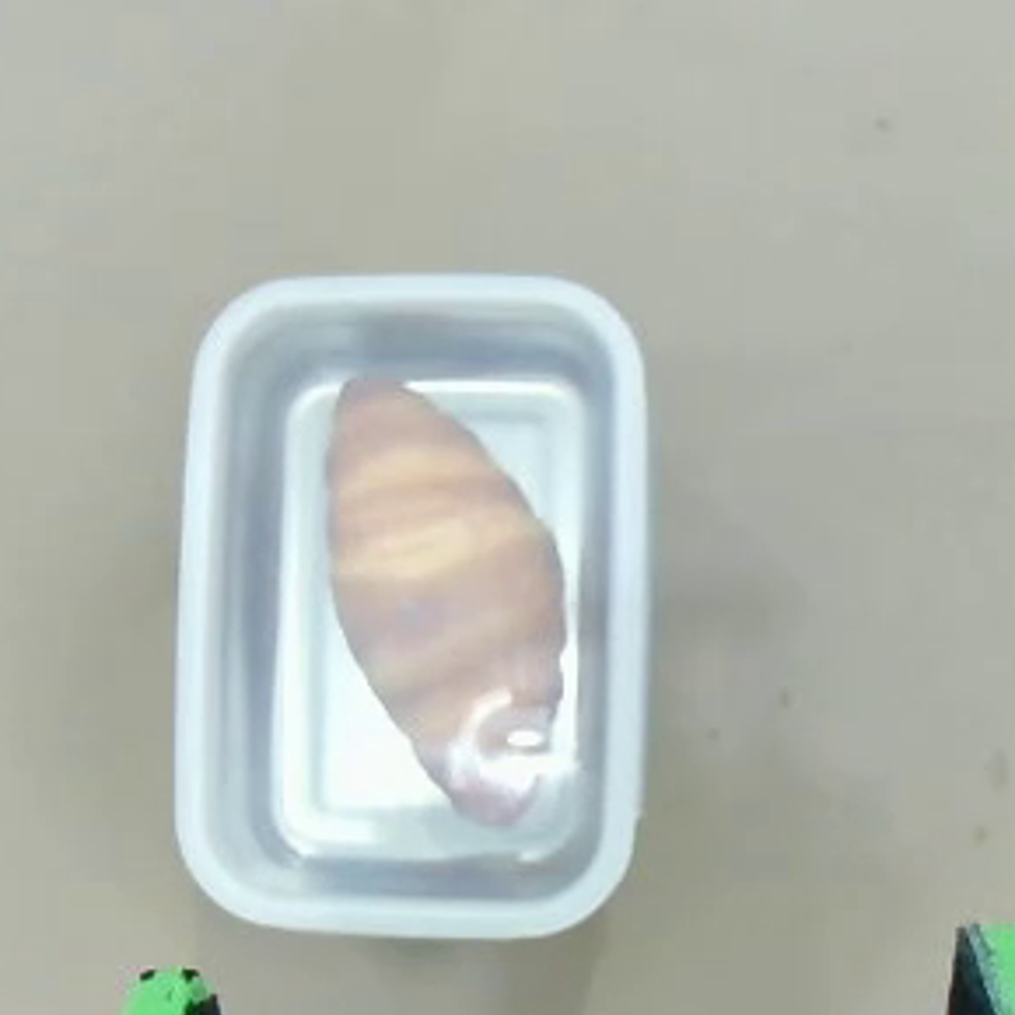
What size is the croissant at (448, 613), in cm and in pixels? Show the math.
Real size ≈ 12.5 cm
Edge pixels: (440, 411), (456, 806)
Size in pixels = √((456 − 440)² + (806 − 411)²) = 395 px
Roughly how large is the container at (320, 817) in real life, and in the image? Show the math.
Real size ≈ 20.8 cm
Edge pixels: (407, 936), (421, 278)
Size in pixels = √((421 − 407)² + (936 − 278)²) = 658 px
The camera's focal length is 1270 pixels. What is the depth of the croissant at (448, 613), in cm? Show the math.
Depth = focal length × real size / size in pixels = 1270 × 12.5 / 395 = 40.2 cm
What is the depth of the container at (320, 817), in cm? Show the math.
Depth = focal length × real size / size in pixels = 1270 × 20.8 / 658 = 40.1 cm
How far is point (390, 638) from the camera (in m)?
0.378
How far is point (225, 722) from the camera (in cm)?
38.6
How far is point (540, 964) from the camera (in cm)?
41.6
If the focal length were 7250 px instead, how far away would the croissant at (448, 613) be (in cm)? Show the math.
Depth = focal length × real size / size in pixels = 7250 × 12.5 / 395 = 229.4 cm
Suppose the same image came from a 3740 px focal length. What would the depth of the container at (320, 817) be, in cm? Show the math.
Depth = focal length × real size / size in pixels = 3740 × 20.8 / 658 = 118.2 cm
